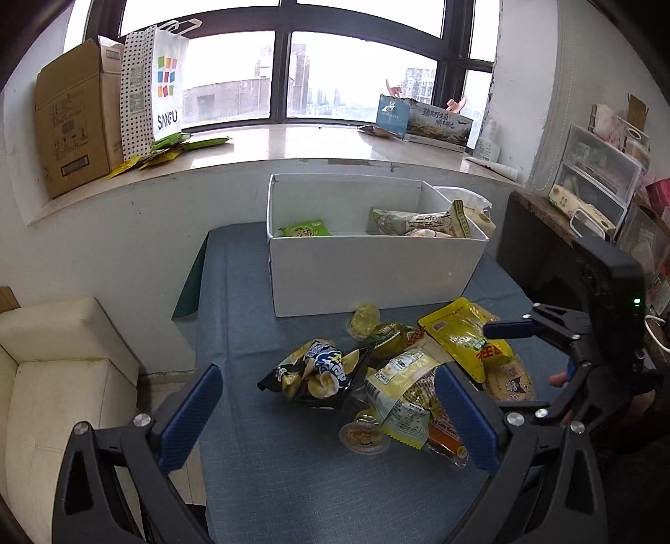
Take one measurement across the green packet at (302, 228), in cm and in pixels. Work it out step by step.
Actual size: about 7.7 cm
Opposite edges: (280, 229), (325, 227)
Apparent size = sqrt((325 - 280)^2 + (229 - 227)^2) = 45 px
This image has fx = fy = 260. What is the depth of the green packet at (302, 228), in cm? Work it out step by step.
Distance = focal length * actual size / apparent size = 260 * 7.7 / 45 = 44.5 cm
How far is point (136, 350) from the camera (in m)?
0.644
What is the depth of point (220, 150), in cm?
48.5
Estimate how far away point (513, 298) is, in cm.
40.2
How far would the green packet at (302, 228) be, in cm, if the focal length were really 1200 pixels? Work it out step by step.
Distance = focal length * actual size / apparent size = 1200 * 7.7 / 45 = 205.3 cm
